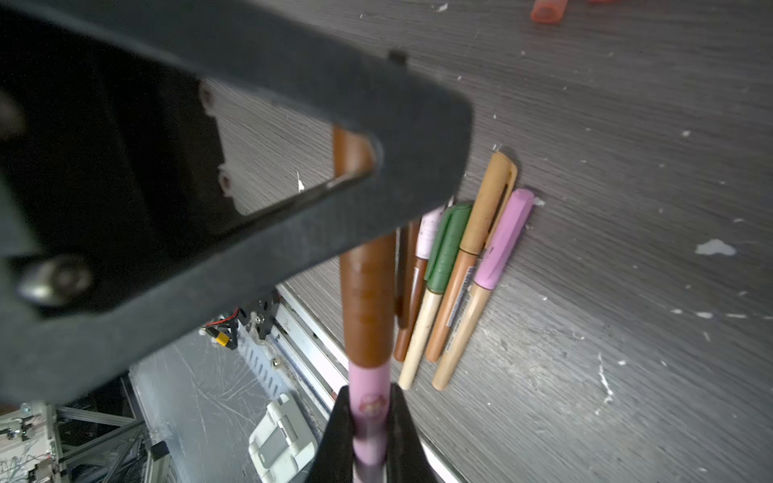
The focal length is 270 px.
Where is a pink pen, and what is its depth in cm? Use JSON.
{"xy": [513, 218], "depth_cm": 15.3}
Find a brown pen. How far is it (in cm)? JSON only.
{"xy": [497, 183], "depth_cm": 15.9}
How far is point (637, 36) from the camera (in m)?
0.129
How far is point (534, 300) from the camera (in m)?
0.161
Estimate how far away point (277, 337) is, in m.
0.311
